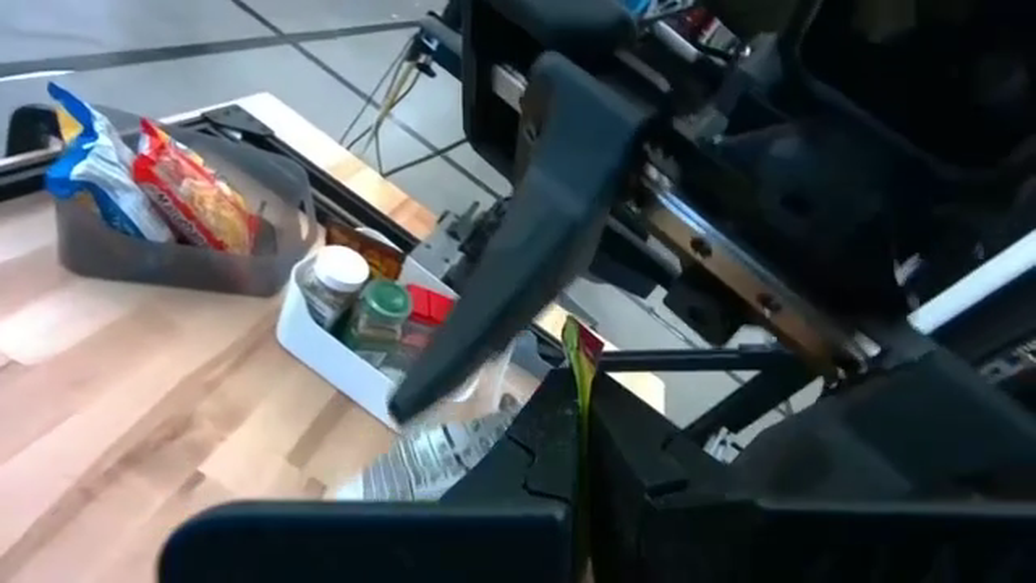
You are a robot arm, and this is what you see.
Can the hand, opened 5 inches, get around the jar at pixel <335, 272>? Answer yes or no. yes
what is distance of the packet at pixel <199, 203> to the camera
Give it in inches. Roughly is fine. From the lens, the packet at pixel <199, 203> is about 18 inches away.
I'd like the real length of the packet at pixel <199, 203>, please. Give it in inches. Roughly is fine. The overall length of the packet at pixel <199, 203> works out to 5 inches.
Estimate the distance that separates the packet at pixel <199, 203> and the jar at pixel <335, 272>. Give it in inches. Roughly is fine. distance from the packet at pixel <199, 203> to the jar at pixel <335, 272> is roughly 5 inches
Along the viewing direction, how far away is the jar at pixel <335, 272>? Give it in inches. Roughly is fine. The distance between the lens and the jar at pixel <335, 272> is 18 inches.
